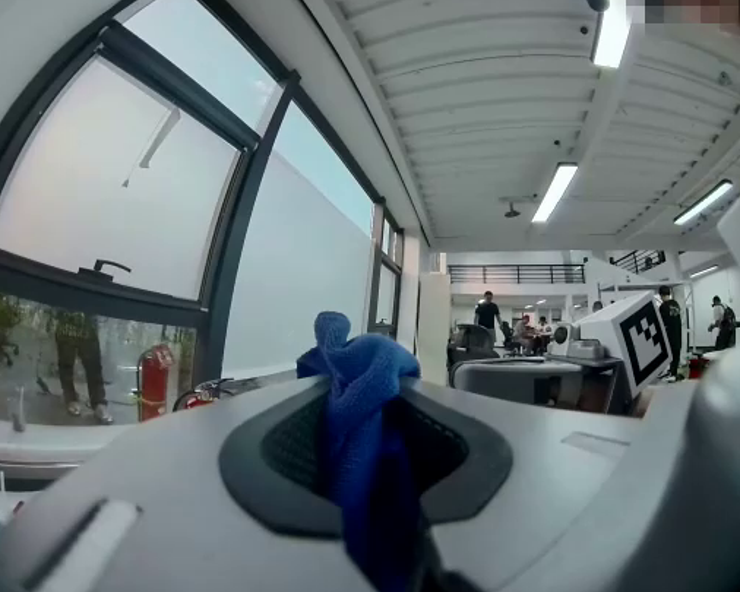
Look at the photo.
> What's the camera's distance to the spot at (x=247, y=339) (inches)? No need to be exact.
40in.
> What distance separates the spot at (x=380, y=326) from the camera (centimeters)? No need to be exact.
267cm.
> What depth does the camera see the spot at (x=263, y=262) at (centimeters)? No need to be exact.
109cm.
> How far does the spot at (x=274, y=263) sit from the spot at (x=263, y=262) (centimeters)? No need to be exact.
8cm.
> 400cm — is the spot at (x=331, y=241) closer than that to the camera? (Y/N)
Y.
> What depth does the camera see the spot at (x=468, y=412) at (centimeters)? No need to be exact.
7cm.
